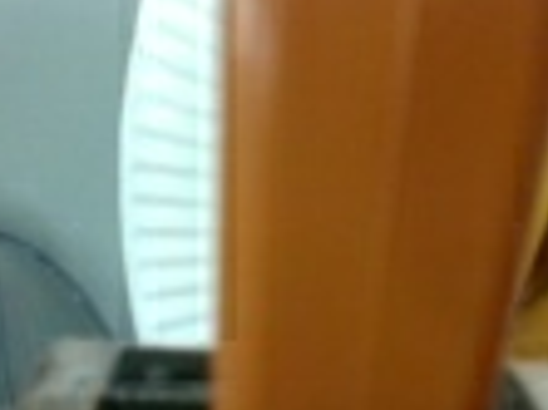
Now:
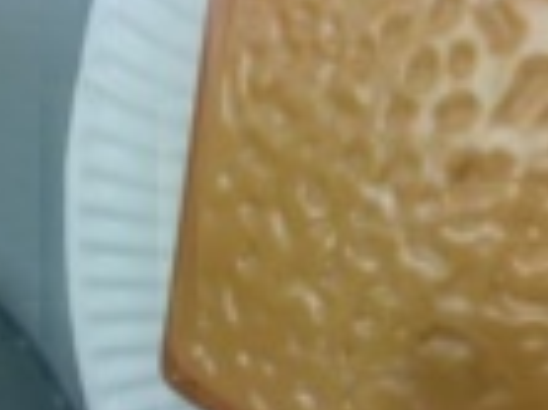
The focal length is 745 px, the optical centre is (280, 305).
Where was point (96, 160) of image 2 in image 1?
[148, 120]
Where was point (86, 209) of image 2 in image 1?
[139, 165]
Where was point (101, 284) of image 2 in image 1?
[152, 232]
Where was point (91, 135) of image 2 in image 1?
[143, 98]
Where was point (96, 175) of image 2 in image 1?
[148, 134]
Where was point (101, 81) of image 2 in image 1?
[153, 48]
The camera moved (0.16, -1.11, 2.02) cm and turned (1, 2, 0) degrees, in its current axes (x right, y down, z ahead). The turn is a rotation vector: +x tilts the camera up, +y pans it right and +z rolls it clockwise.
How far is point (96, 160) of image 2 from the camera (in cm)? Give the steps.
Same point in image 1: (148, 120)
Lens distortion: small
Without the rotation = (148, 120) rotated by (-1, -2, 0) degrees = (122, 133)
Disparity in y = 133 - 160 = -27 px
Pixels from centre = 133 - 305 = -172 px
Depth = (focal length * move down - pixels from centre * move ahead) / disparity = (745 * (-1.11) - (-172) * 2.02) / (-27) = (-826.95 - (-347.44)) / (-27) = -479.51 / (-27) = 17.8 cm
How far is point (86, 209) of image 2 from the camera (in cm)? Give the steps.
Same point in image 1: (139, 165)
Lens distortion: small
Without the rotation = (139, 165) rotated by (-1, -2, 0) degrees = (112, 177)
Disparity in y = 177 - 209 = -32 px
Pixels from centre = 177 - 305 = -128 px
Depth = (focal length * move down - pixels from centre * move ahead) / disparity = (745 * (-1.11) - (-128) * 2.02) / (-32) = (-826.95 - (-258.56)) / (-32) = -568.39 / (-32) = 17.8 cm
